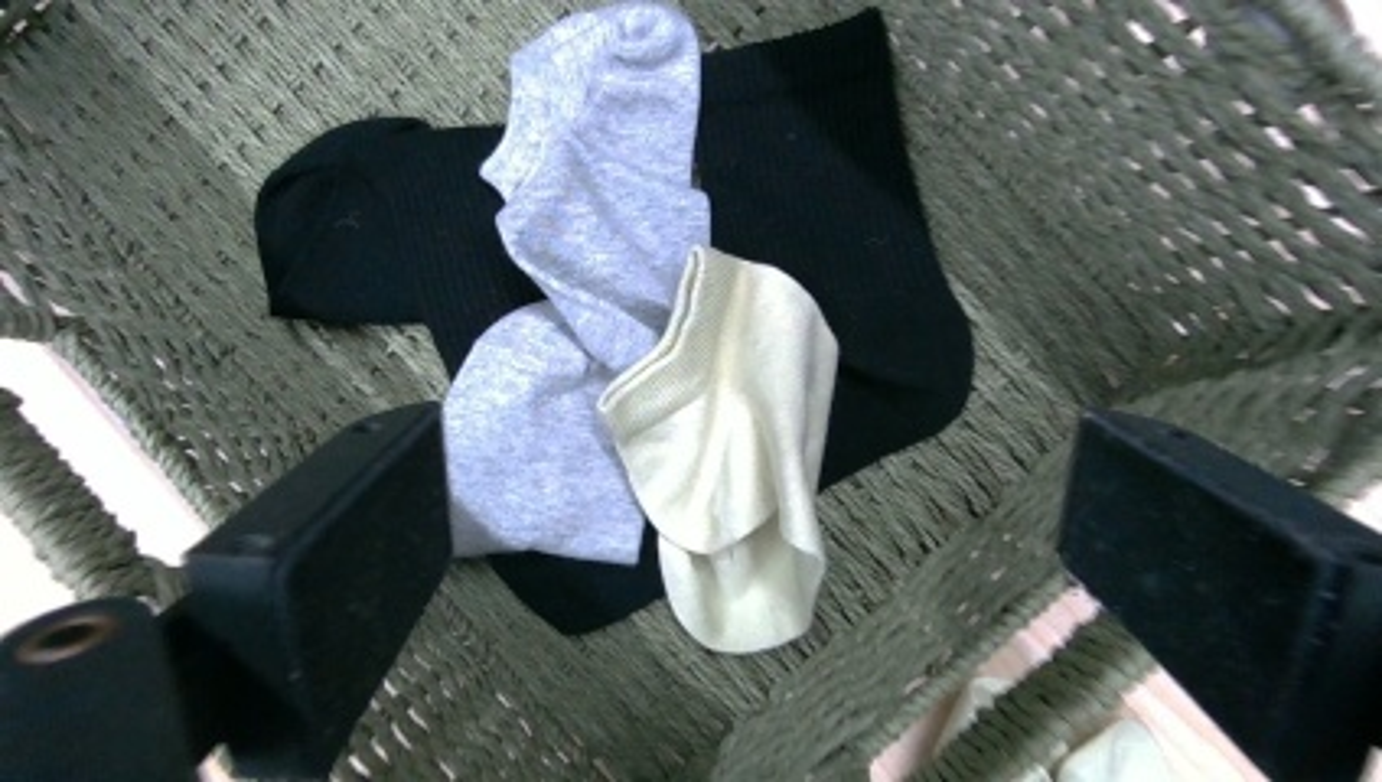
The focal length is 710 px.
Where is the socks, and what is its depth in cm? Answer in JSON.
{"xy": [751, 539], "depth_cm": 23.3}
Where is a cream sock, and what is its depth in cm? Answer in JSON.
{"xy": [735, 441], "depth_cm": 22.3}
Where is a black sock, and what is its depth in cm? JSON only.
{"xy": [881, 259], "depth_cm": 24.3}
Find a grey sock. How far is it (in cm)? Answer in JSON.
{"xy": [594, 210], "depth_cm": 22.9}
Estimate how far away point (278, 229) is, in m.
0.253
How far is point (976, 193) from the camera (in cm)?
24.8
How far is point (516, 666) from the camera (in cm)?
25.7
